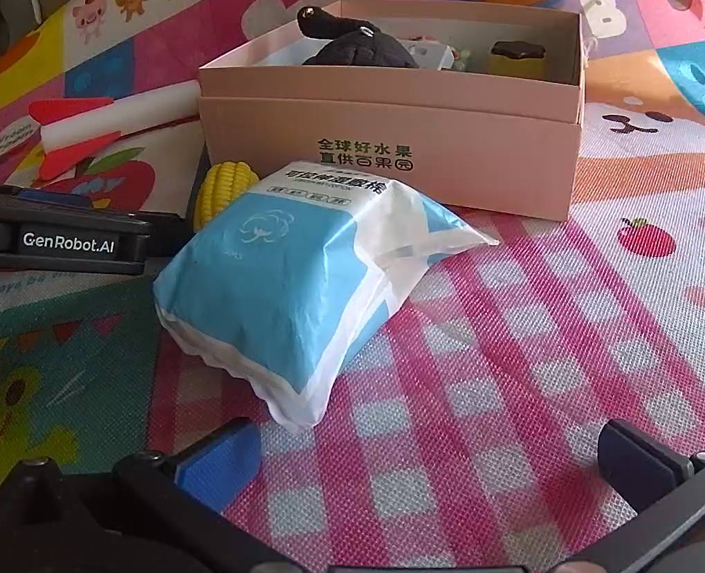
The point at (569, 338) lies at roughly 17.3 centimetres from the camera.
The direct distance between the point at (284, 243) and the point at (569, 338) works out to 10.4 centimetres.
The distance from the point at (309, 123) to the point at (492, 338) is 13.8 centimetres.
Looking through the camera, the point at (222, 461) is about 11.5 centimetres away.
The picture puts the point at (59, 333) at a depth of 20.8 centimetres.
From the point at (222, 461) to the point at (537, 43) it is 35.5 centimetres.
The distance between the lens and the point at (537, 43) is 33.7 centimetres.
